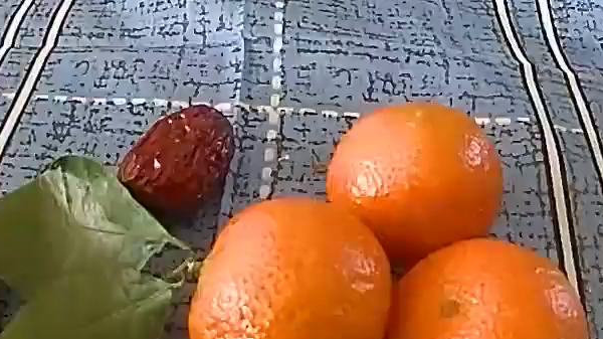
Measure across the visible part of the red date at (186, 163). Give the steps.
Physical size ≈ 2.1 cm
Edge pixels: (149, 126), (219, 196)
Apparent size = √((219 - 149)² + (196 - 126)²) = 99 px
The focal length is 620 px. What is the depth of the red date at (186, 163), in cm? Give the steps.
Distance from the camera = focal length × physical size / apparent size = 620 × 2.1 / 99 = 13.2 cm
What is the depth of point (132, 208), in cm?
11.1
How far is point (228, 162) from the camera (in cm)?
13.6
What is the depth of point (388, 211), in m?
0.109
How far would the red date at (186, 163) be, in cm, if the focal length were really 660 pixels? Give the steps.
Distance from the camera = focal length × physical size / apparent size = 660 × 2.1 / 99 = 14.0 cm
